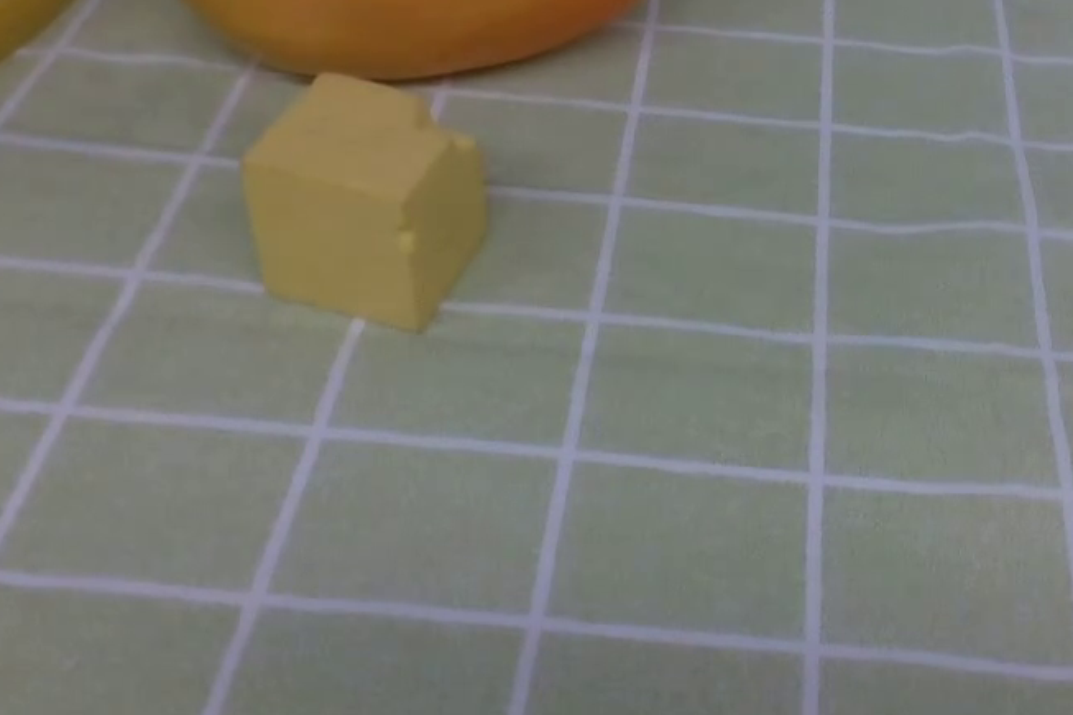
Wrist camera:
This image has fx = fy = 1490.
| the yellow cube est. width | 5 cm |
